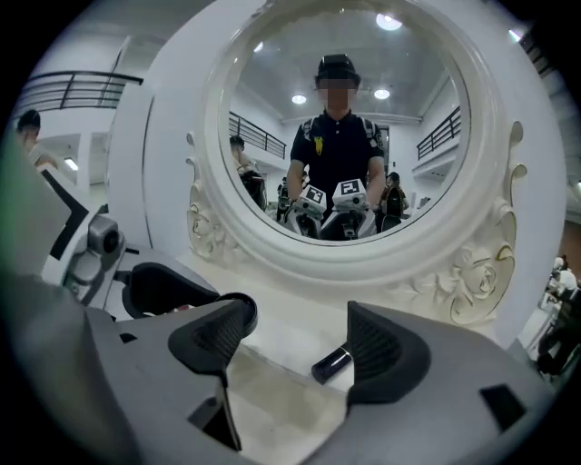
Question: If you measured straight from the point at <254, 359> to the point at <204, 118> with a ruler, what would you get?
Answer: Approx. 42.6 centimetres

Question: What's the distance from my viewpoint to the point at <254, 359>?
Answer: Approx. 12.4 centimetres

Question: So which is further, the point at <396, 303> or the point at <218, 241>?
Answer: The point at <218, 241>

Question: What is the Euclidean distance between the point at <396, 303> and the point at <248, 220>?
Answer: Approx. 25.8 centimetres

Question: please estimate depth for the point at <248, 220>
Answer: Approx. 22.1 centimetres

